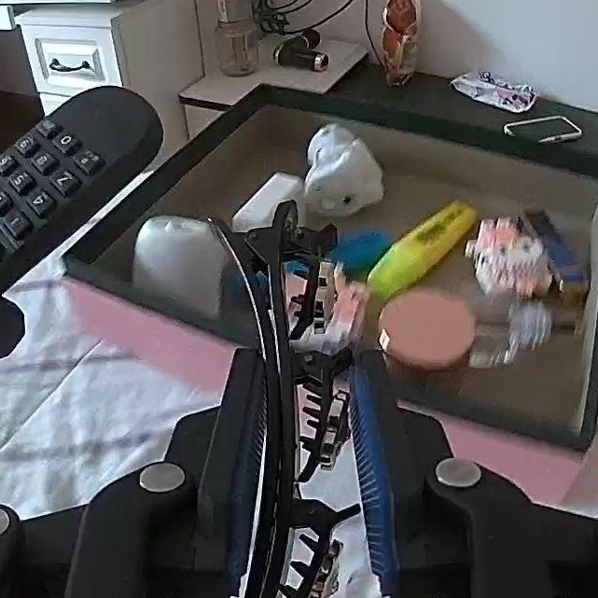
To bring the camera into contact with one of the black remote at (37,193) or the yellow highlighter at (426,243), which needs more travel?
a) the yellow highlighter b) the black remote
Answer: a
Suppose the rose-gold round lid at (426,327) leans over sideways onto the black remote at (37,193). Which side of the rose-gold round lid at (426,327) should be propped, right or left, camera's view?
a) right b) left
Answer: b
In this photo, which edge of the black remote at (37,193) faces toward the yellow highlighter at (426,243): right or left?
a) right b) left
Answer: a
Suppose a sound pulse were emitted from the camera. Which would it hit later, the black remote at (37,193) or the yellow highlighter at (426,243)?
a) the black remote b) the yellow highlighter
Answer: b
